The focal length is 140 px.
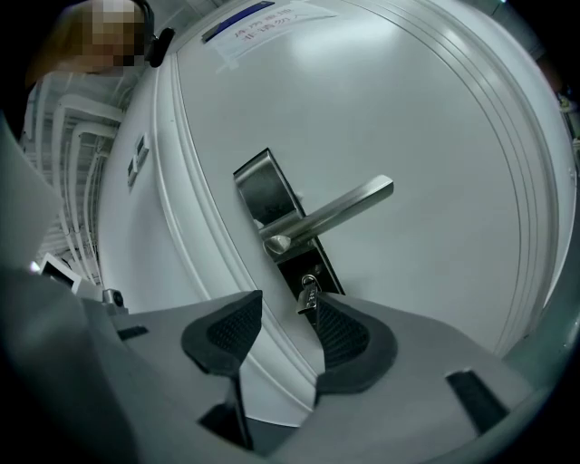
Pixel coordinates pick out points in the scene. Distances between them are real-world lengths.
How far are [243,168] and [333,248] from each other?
0.177 m

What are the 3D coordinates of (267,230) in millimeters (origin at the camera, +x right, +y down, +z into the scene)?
(-32, 3, 189)

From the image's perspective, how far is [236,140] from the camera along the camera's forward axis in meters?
0.196

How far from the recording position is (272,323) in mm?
218

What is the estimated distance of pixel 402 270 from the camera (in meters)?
0.155

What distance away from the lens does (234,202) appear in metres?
0.210

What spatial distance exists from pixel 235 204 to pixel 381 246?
224 mm

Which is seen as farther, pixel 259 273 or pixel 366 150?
pixel 259 273

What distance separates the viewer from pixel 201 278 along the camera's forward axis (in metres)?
0.217

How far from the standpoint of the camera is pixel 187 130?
0.220 m

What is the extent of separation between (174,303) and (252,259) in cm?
34.2

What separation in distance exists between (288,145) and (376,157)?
12.0cm

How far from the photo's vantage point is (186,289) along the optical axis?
270 mm

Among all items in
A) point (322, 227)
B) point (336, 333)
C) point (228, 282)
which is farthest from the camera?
point (228, 282)

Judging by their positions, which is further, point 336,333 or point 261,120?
point 261,120

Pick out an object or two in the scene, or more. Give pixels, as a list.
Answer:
- small silver key (308, 294)

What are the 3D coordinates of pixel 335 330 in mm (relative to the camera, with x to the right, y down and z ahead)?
(28, 63, 71)

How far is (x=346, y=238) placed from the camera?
0.171 metres
